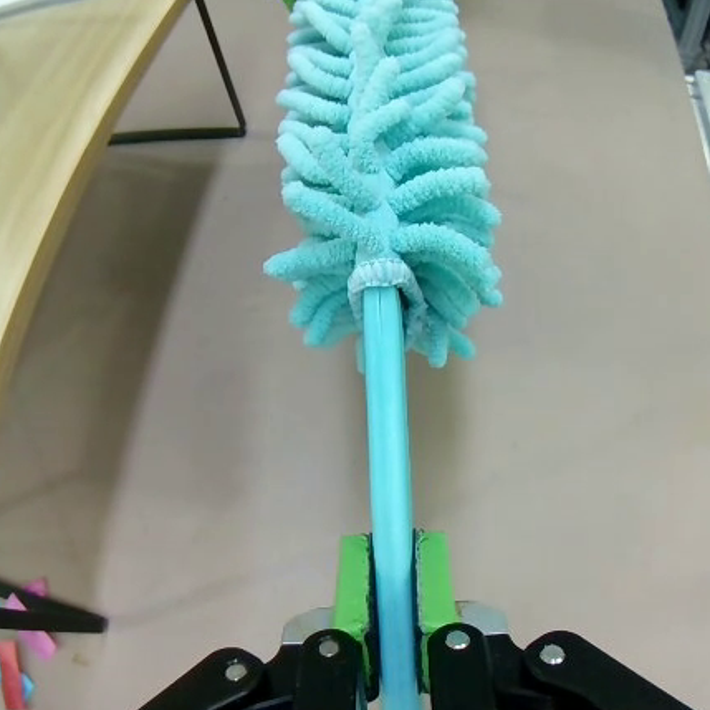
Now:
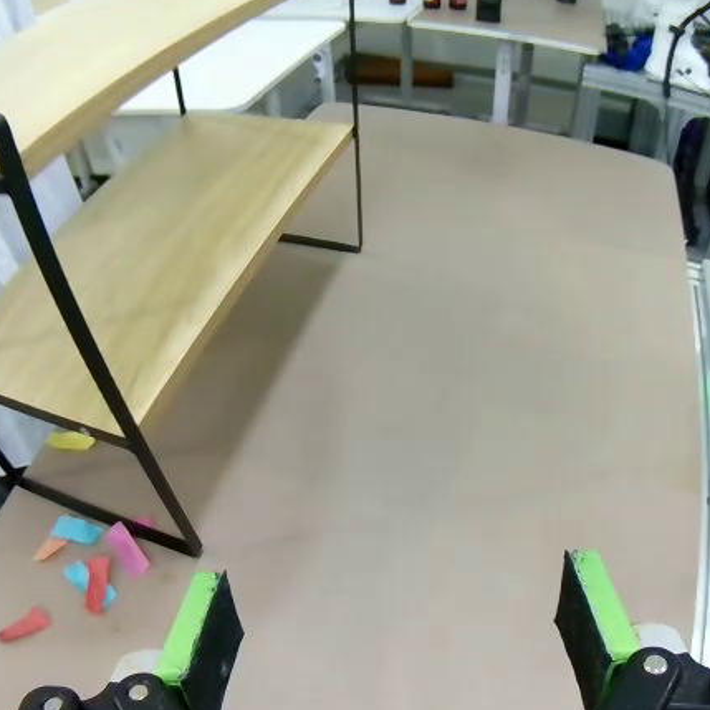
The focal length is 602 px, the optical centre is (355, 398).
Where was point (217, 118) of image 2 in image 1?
[15, 22]
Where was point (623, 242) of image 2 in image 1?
[602, 68]
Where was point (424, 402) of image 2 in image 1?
[354, 359]
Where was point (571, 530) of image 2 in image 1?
[574, 528]
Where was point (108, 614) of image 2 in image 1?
[32, 709]
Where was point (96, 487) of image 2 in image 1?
out of view
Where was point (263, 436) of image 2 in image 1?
[151, 446]
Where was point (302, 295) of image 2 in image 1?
[175, 220]
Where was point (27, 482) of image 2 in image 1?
out of view
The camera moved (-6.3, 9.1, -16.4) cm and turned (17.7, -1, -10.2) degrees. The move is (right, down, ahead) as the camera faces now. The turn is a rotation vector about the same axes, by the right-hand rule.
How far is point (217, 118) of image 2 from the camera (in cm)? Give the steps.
Match in image 1: (15, 22)
Lens distortion: too large to triangulate
Depth by eye: about 59.1 cm
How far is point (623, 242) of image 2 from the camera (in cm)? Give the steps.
Match in image 1: (602, 68)
Lens distortion: too large to triangulate
Depth by eye: about 69.2 cm
